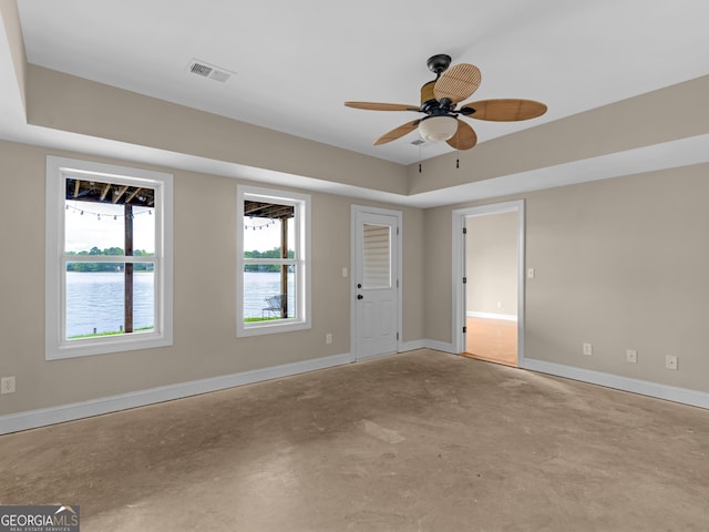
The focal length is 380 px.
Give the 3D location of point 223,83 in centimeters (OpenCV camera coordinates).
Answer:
(-106, -147, 304)

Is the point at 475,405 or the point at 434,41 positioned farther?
the point at 475,405

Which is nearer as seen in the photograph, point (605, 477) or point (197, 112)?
point (605, 477)

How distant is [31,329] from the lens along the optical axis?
3096 mm

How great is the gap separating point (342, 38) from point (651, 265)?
3.77 m

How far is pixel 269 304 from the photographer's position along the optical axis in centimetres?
464

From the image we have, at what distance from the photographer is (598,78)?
2.90 meters

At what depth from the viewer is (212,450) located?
268 cm

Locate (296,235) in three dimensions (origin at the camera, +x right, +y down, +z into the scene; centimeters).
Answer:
(-75, -39, 486)

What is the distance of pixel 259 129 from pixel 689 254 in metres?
4.45

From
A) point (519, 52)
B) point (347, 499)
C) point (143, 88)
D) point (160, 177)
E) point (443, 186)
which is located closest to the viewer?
point (347, 499)

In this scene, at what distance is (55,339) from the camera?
10.4ft

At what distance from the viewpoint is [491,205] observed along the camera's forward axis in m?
5.28

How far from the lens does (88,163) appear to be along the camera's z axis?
3.35 metres

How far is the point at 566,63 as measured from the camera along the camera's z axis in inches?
106

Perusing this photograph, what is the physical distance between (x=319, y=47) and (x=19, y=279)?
3.01 m

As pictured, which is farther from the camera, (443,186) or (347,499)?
(443,186)

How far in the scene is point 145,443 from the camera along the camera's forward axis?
9.14 feet

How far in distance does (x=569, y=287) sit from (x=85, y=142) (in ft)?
16.9

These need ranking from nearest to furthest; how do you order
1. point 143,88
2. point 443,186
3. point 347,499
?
1. point 347,499
2. point 143,88
3. point 443,186

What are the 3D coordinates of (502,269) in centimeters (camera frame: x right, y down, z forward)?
(356, 9, 904)

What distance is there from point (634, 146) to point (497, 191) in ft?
5.67

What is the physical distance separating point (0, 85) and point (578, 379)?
18.5ft
